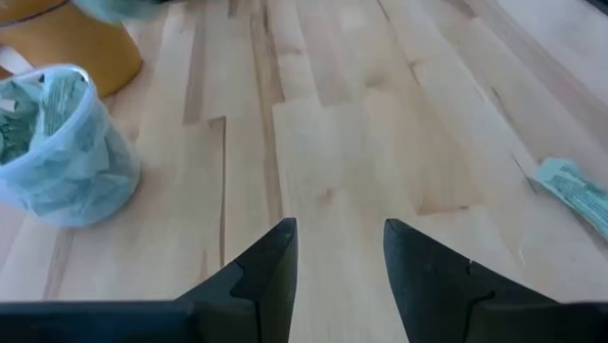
Prompt: Is the cup at (x=52, y=141) nearer the camera than the point at (x=385, y=81), or is it the reverse?
Response: the cup at (x=52, y=141)

Prompt: Which one is closer up, the point at (x=128, y=335) or the point at (x=339, y=51)?
Response: the point at (x=128, y=335)

Prompt: farther from camera: the point at (x=150, y=46) than the point at (x=586, y=213)? (Y/N)
Response: Y

Prompt: If I'm looking through this camera, how far away is the point at (x=15, y=66) in centimetres?
Response: 45.1 cm

Prompt: Depth estimate for the point at (x=490, y=152), please. [centimetres]
Response: 23.2 cm

